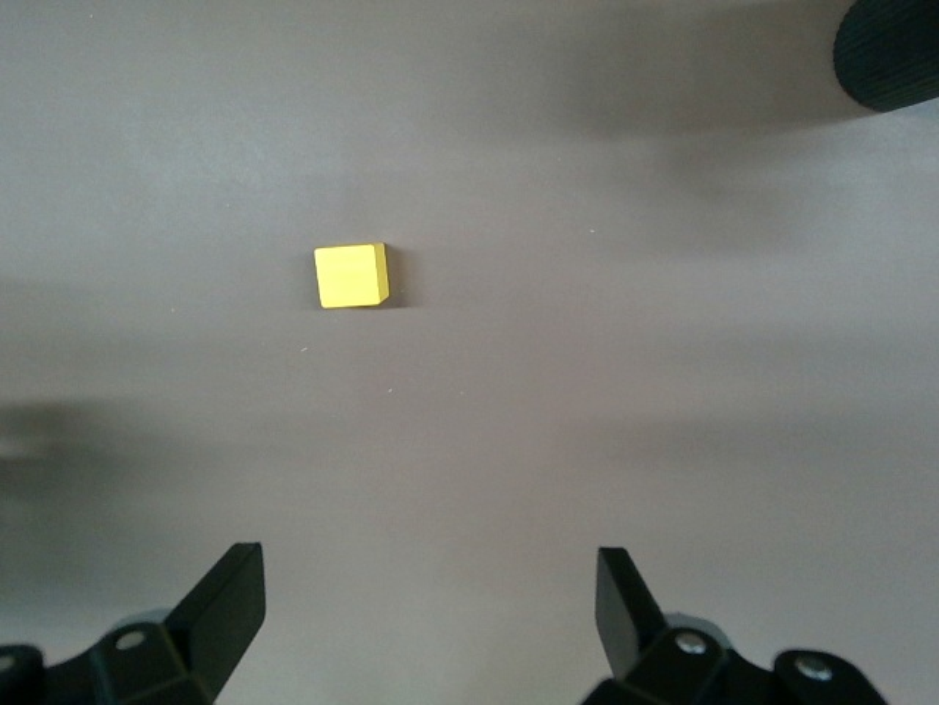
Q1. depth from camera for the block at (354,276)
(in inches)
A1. 18.2 inches.

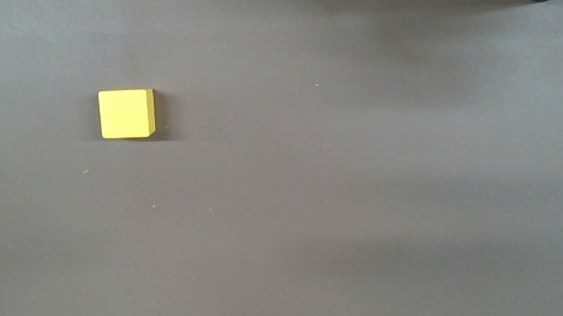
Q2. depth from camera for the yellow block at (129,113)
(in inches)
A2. 18.8 inches.

